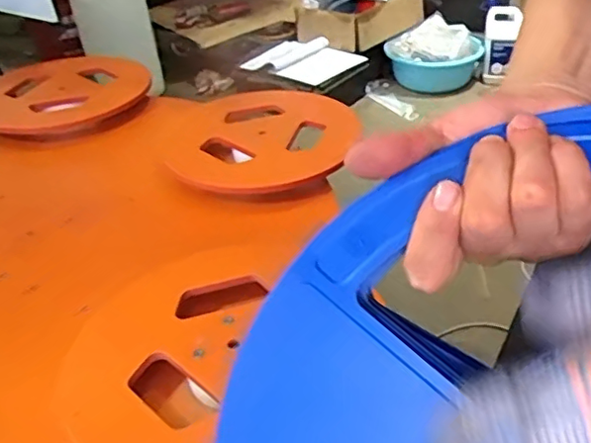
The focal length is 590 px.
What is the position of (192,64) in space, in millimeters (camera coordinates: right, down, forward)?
(-373, -577, 2239)

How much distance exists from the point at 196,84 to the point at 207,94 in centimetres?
5.3

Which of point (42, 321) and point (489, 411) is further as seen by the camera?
point (42, 321)

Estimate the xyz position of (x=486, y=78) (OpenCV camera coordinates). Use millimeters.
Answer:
(724, -543, 2177)

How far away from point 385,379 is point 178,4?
2.49 m

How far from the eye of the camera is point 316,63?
2.07 metres

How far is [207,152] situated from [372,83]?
1469 millimetres

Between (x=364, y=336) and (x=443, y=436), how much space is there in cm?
5.2

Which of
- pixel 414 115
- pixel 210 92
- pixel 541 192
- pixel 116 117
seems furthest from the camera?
pixel 210 92

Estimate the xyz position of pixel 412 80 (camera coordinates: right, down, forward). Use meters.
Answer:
(0.442, -0.534, 2.203)

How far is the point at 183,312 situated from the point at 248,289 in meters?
0.07

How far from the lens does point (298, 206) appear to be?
2.394 feet

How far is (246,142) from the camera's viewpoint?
845 mm

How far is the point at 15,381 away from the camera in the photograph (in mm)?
564

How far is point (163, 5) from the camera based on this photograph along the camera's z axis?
8.002 ft

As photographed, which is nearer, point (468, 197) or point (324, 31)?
point (468, 197)

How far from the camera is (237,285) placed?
600 mm

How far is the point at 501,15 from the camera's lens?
2.08 meters

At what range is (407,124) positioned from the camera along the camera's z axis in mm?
2075

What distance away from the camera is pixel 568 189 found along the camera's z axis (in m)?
0.23

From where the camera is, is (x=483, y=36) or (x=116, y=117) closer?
(x=116, y=117)

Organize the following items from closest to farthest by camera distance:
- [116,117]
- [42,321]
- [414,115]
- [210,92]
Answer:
[42,321] → [116,117] → [414,115] → [210,92]

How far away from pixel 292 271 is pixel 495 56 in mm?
2106
